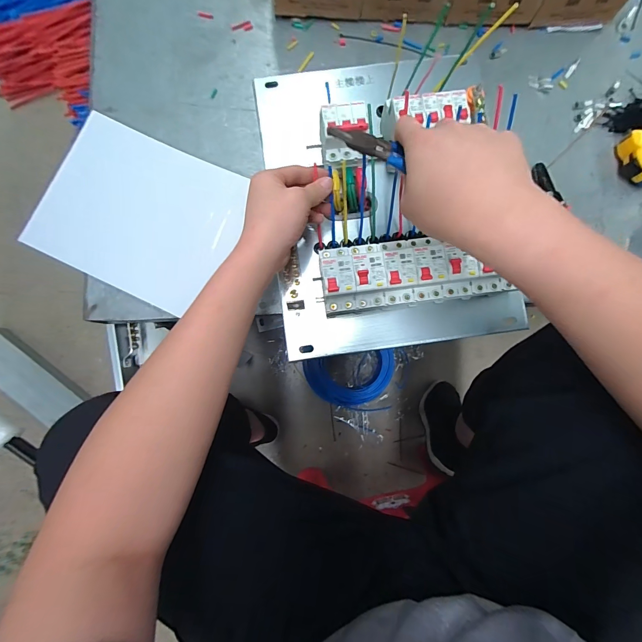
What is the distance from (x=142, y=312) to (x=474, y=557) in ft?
1.702

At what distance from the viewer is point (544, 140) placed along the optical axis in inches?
19.45

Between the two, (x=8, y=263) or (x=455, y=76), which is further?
(x=8, y=263)

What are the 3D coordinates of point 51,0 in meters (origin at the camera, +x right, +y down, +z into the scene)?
(-0.775, -0.921, 0.940)

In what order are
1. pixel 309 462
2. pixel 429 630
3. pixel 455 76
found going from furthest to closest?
pixel 309 462 > pixel 455 76 > pixel 429 630

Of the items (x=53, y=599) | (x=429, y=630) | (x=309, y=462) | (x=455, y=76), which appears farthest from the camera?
(x=309, y=462)

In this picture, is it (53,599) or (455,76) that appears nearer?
(53,599)

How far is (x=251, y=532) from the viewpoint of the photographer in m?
0.353

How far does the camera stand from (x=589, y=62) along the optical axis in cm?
50.8

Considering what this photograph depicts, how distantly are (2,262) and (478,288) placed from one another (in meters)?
1.165

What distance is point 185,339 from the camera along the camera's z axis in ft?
0.917

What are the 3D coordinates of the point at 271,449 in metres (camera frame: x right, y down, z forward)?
(-0.129, 0.333, 0.849)

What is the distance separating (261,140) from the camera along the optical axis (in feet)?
1.559

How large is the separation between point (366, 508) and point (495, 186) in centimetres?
40.2

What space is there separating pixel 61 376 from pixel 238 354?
30.93 inches

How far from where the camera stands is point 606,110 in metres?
0.499

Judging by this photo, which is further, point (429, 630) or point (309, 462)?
point (309, 462)

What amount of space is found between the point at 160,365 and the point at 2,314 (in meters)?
0.840

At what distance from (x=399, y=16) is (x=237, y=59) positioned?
254mm

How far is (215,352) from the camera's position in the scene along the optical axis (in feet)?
0.955

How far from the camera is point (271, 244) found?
12.83 inches

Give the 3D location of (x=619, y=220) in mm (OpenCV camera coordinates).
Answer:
(442, -149, 484)

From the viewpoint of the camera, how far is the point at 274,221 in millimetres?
331
